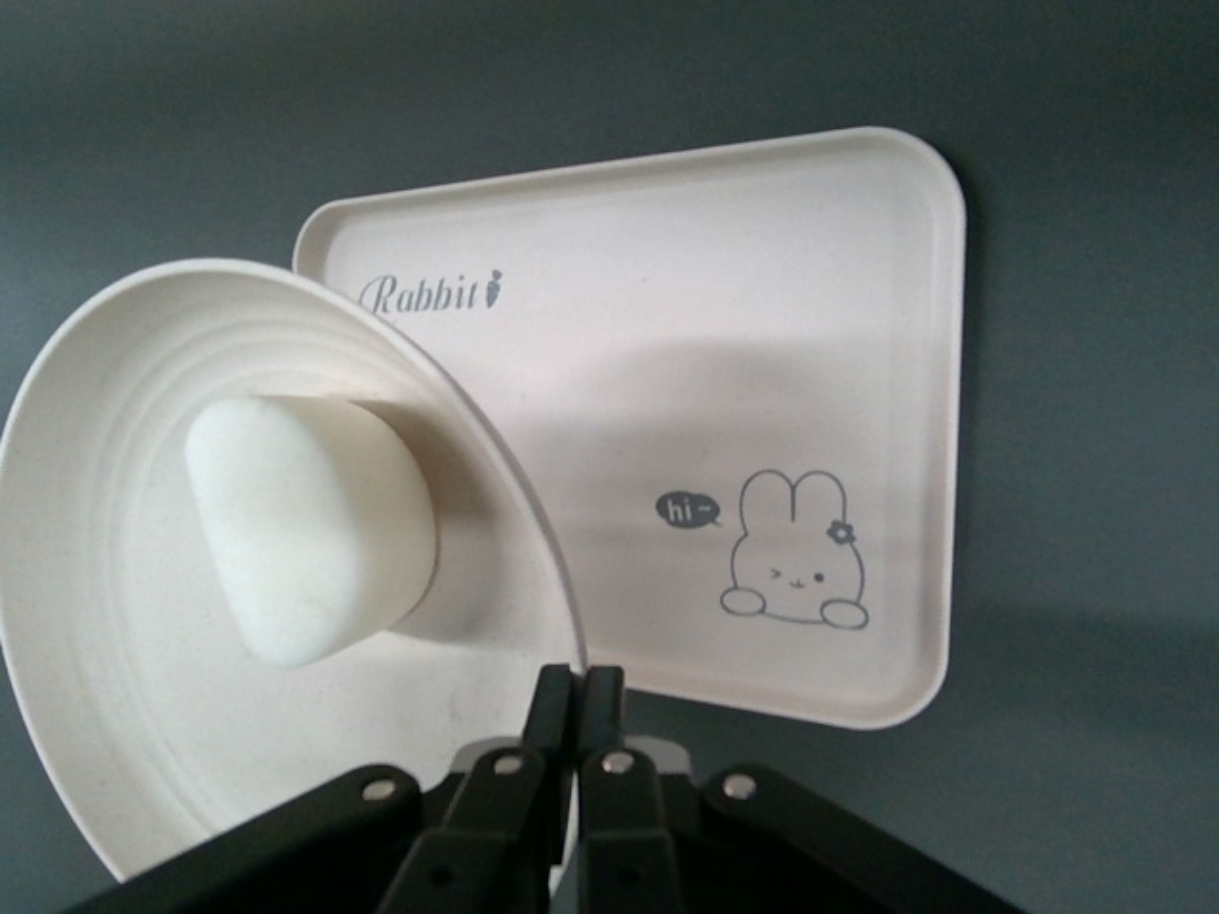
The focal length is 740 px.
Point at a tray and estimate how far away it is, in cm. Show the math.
Pixel: (705, 341)
Opposite edges: (619, 163), (693, 697)
Apparent size = √((693 − 619)² + (697 − 163)²) = 539 px
Physical size ≈ 22.1 cm
Distance from the camera = focal length × physical size / apparent size = 740 × 22.1 / 539 = 30.3 cm
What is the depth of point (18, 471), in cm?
19.7
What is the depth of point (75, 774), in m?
0.211
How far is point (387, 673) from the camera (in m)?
0.198
